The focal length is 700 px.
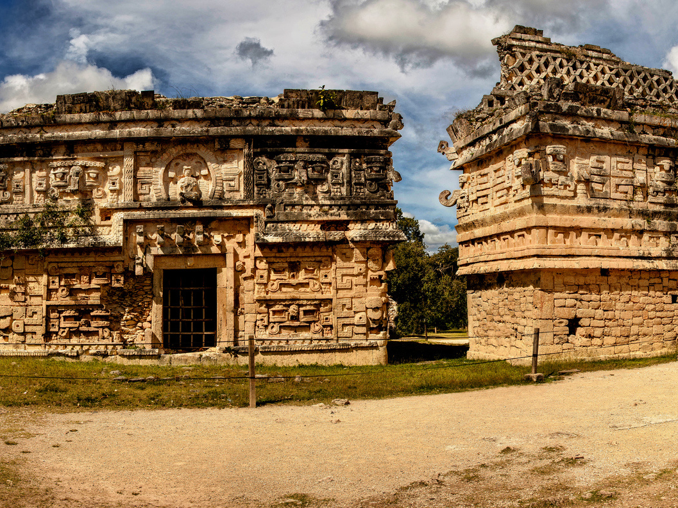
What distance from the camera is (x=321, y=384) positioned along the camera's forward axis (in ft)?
35.4

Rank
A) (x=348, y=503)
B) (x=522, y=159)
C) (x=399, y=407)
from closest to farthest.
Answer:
(x=348, y=503) → (x=399, y=407) → (x=522, y=159)

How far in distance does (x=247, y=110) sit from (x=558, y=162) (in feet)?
19.6

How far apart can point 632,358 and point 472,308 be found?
3393mm

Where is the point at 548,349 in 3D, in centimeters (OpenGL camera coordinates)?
(374, -170, -1254)

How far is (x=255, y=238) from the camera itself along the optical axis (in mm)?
13329

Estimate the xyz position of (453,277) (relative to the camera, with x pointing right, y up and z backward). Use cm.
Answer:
(491, -102, -3022)

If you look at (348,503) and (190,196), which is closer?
(348,503)

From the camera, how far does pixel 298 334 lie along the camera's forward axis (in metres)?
13.5

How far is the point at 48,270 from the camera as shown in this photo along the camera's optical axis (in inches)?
533

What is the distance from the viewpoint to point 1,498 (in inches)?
225

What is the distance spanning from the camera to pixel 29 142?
13.8 meters

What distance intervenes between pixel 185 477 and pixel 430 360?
837cm

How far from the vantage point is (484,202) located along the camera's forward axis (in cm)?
1464

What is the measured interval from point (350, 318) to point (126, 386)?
452 cm

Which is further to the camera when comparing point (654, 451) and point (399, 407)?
point (399, 407)

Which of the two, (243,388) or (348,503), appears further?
(243,388)

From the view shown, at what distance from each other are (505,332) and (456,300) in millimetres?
15312

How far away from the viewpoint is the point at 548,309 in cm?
1262

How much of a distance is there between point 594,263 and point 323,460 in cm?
789

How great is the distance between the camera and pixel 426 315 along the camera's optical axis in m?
27.4

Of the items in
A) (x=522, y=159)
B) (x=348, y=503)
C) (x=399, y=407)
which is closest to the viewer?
(x=348, y=503)

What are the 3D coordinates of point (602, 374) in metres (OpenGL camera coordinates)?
(4.26, -1.95, -11.39)
